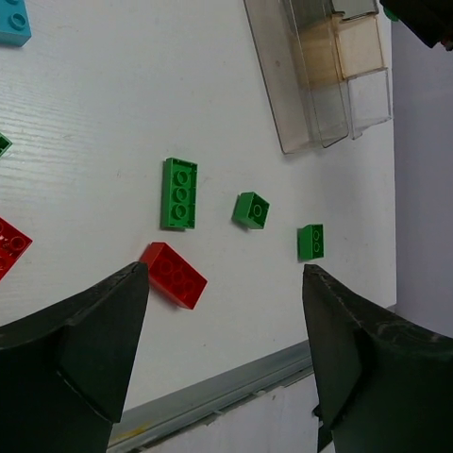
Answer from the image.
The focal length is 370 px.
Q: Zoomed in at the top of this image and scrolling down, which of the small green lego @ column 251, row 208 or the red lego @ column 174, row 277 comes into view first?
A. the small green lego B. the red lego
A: A. the small green lego
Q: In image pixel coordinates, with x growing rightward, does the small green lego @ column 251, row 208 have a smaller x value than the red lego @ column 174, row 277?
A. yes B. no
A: B. no
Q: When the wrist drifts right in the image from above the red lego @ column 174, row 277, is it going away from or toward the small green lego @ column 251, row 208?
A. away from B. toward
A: B. toward
